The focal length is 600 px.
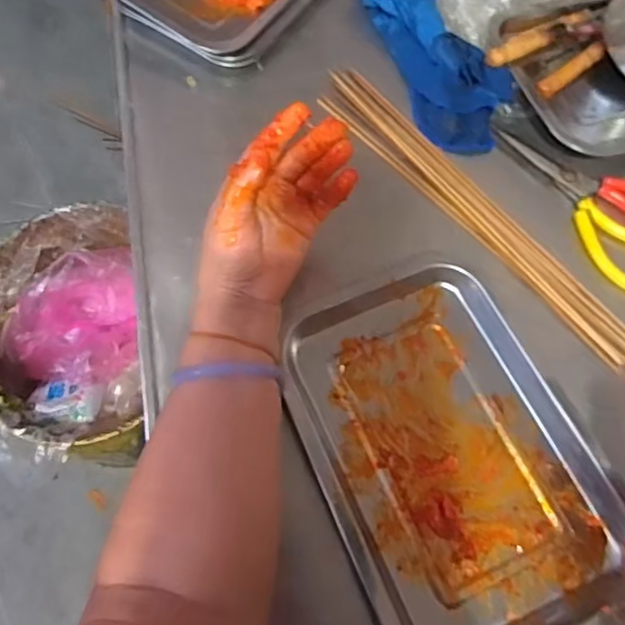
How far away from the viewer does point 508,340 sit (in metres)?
0.49

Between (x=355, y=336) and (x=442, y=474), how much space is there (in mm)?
111

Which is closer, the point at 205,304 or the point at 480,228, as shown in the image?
the point at 205,304

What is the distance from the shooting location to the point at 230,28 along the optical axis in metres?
0.56

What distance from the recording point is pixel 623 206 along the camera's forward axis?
0.54 m

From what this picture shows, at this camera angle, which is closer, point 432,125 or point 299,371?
point 299,371

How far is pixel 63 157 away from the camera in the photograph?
3.809 feet

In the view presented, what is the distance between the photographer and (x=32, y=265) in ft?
2.53

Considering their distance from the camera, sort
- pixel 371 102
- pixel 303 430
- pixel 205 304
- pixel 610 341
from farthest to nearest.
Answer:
1. pixel 371 102
2. pixel 610 341
3. pixel 303 430
4. pixel 205 304

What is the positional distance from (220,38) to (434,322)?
33.8 centimetres

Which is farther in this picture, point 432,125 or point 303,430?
point 432,125

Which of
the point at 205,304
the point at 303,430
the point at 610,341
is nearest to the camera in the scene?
the point at 205,304

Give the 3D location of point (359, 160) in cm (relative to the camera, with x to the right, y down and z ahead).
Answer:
(4.2, -13.8, 53.1)

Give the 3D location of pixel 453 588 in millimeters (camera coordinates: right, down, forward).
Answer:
(87, 171, 439)

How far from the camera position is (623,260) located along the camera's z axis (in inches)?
21.01

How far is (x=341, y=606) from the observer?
451 mm

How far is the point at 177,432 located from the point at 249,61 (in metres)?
0.38

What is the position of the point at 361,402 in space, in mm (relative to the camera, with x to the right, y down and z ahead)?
(34, 63, 471)

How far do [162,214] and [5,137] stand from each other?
0.88m

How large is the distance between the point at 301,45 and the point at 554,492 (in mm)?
456

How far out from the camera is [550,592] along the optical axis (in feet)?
1.45

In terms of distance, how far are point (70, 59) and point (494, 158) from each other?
3.454 ft

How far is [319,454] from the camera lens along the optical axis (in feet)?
1.49
